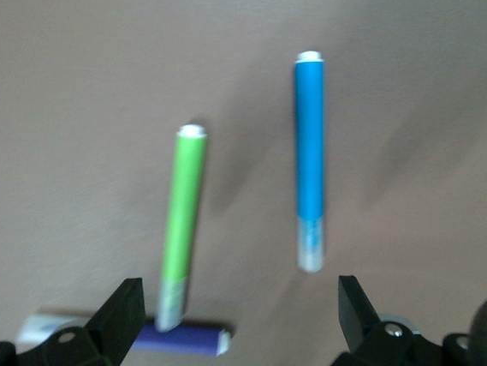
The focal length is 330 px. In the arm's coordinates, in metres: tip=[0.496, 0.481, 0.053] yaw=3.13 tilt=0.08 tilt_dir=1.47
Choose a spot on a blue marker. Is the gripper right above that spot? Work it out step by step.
Blue marker: pixel (309, 65)
Spot straight below the gripper: (245, 240)
Error right in the image ~ 0.038 m
Error up in the image ~ 0.106 m
Image right, in the arm's axes = (cos(yaw), sin(yaw)) = (cos(3.13), sin(3.13)) = (-1.000, 0.012)
Image up, in the arm's axes = (-sin(yaw), cos(yaw)) = (-0.012, -1.000)
Move = error right * image right + error up * image up = 0.038 * (-1.000, 0.012) + 0.106 * (-0.012, -1.000) = (-0.039, -0.106) m
New position = tip + move = (0.496, 0.481) + (-0.039, -0.106) = (0.457, 0.375) m
Length of the move = sqrt((-0.039)**2 + (-0.106)**2) = 0.113 m
Lined up (within 0.02 m)? 0.113 >= 0.02, so no
